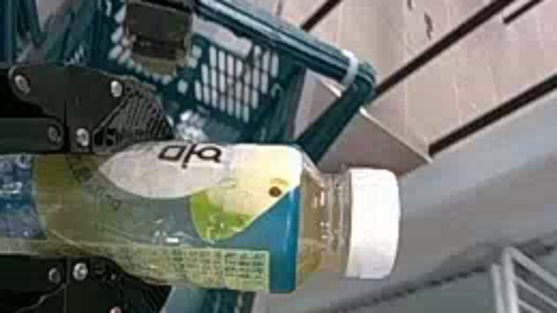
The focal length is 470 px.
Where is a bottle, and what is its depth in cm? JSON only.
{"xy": [206, 215], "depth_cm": 15.0}
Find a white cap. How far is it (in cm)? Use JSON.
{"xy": [373, 183], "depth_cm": 16.3}
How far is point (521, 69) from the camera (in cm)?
249.3
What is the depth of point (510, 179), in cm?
28.7
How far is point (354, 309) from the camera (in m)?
0.481
